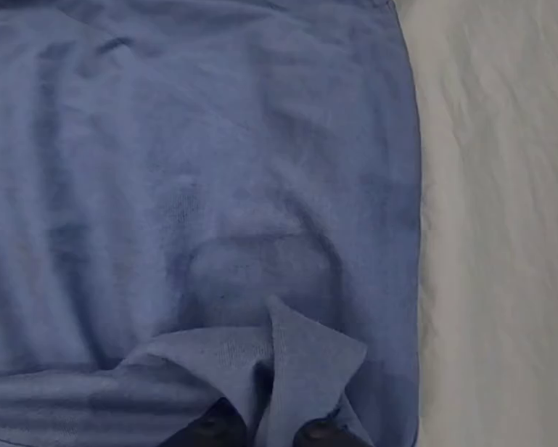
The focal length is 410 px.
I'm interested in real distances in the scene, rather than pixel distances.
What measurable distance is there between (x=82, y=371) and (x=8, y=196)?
8.1 centimetres

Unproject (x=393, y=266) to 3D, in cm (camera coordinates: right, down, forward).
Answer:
(4.3, 1.6, 15.2)

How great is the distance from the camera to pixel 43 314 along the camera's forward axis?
132 mm

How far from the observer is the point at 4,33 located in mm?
184

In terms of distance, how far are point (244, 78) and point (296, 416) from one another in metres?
0.141

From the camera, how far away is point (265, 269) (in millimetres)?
143

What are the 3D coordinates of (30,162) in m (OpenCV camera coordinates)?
(-0.106, -0.027, 0.155)

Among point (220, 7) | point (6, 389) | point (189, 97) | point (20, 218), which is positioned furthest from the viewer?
point (220, 7)

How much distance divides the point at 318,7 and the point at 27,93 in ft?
0.506

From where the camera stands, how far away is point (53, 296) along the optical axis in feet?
0.443

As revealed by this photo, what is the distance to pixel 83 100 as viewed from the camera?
0.168m

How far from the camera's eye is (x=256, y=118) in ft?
0.555

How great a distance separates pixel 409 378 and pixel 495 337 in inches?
1.67

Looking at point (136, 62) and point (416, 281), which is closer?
point (416, 281)

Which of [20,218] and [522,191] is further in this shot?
[522,191]

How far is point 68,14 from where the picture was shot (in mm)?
191

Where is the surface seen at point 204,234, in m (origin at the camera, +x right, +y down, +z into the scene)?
(-0.027, 0.004, 0.149)

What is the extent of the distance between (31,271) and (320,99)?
139 mm

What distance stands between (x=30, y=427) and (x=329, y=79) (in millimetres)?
187

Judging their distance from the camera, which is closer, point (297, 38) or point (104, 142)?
point (104, 142)

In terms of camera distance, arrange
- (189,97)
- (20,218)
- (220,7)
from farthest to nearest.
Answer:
(220,7) > (189,97) > (20,218)

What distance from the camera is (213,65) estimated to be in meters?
0.179

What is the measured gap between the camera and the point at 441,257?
0.158 meters
